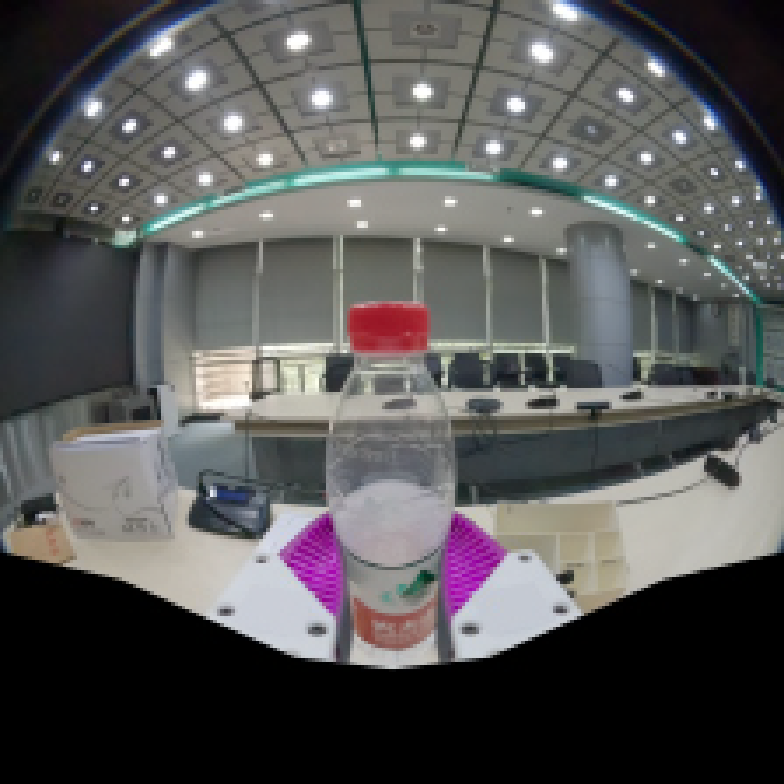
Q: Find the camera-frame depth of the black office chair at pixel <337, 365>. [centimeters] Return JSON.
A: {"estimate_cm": 451.0}
